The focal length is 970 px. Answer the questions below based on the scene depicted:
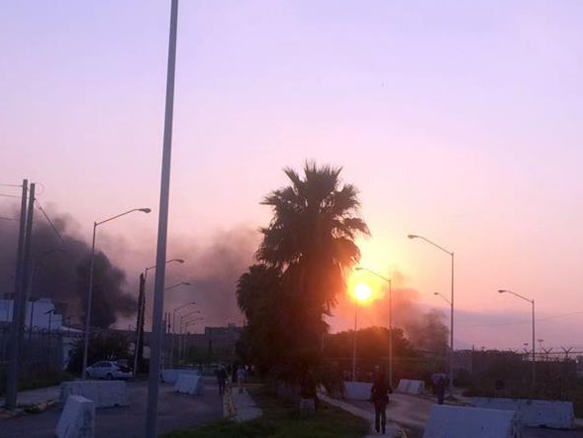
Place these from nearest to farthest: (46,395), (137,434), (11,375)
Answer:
(137,434)
(11,375)
(46,395)

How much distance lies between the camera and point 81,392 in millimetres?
37109

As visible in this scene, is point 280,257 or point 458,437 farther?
point 280,257

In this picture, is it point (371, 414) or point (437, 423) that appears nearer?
point (437, 423)

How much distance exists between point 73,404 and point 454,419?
394 inches

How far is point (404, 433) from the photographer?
28103 millimetres

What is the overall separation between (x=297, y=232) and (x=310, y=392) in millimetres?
6153

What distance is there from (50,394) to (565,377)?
2634 centimetres

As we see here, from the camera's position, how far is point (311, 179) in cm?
3920

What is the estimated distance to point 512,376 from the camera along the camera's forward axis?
58.7 metres

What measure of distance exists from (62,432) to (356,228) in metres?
18.7

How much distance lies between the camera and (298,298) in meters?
37.4

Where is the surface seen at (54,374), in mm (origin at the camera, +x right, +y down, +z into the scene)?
(-15360, 10059, 63093)

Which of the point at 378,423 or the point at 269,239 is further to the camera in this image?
the point at 269,239

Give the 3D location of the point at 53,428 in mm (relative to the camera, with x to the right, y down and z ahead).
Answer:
(-6813, 6004, 27836)

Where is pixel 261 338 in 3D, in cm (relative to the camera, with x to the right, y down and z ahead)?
(-137, 548, 4468)

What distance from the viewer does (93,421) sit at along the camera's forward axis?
70.8ft

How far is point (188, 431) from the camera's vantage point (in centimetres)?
2124

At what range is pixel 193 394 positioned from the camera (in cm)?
5550

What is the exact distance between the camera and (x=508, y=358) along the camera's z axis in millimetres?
61295

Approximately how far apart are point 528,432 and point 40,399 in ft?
71.6

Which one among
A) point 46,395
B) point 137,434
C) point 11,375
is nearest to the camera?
point 137,434

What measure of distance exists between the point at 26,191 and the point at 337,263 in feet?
39.3
